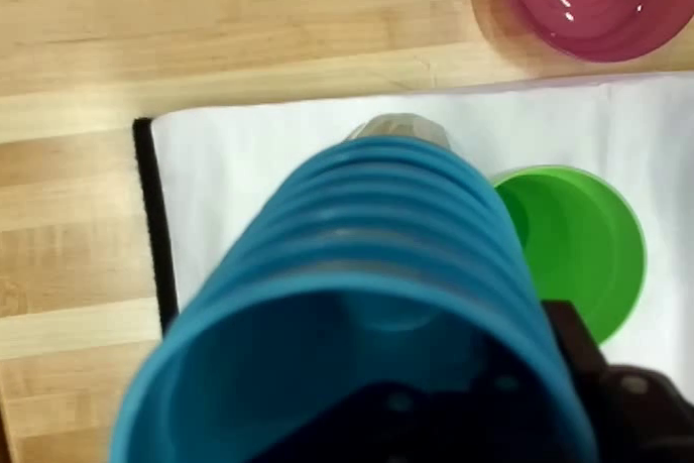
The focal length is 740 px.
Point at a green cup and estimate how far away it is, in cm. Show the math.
Pixel: (579, 231)
Opposite edges: (551, 166), (616, 329)
Size in pixels = sqrt((616 - 551)**2 + (329 - 166)**2) = 175 px
Physical size ~ 8.1 cm
Depth = focal length * physical size / size in pixels = 740 * 8.1 / 175 = 34.3 cm
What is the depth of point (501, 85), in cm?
46.4
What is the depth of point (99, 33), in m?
0.44
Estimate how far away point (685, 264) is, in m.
0.49
